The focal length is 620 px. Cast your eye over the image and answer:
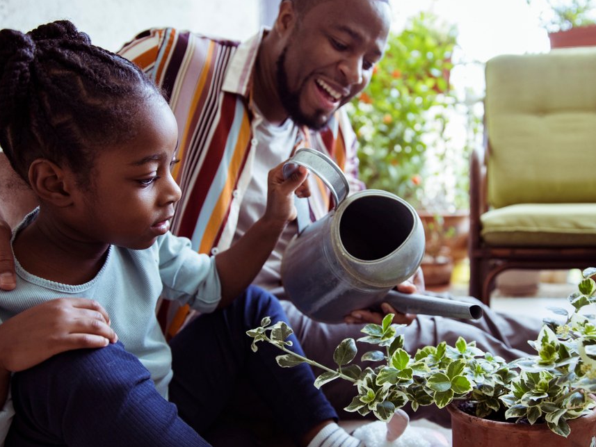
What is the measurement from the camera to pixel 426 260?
10.4 ft

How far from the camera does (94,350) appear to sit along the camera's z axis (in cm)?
76

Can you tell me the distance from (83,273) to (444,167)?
3.00 meters

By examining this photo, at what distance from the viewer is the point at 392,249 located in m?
1.04

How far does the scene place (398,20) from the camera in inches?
143

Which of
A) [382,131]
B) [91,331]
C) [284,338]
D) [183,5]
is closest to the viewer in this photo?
[91,331]

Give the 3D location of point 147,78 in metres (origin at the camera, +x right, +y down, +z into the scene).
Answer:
(-0.22, -0.21, 0.93)

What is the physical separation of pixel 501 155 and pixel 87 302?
1.97m

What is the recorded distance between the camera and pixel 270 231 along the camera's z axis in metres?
1.07

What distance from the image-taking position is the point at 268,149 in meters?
1.51

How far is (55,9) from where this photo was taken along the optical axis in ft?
5.77

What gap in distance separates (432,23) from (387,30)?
236 centimetres

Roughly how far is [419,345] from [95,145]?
756 millimetres

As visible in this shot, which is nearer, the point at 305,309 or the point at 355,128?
the point at 305,309

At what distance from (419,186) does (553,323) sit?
2.58 meters

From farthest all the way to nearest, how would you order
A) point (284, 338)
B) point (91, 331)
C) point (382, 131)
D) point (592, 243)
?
1. point (382, 131)
2. point (592, 243)
3. point (284, 338)
4. point (91, 331)

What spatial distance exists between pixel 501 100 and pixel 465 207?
1421mm

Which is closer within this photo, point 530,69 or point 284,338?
point 284,338

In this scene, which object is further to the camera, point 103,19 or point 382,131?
point 382,131

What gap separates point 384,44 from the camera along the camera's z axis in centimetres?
142

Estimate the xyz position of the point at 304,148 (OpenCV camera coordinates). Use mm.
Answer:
(10, -114, 951)

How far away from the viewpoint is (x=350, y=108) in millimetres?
3431

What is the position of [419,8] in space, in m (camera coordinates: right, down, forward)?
(0.73, -1.29, 3.70)
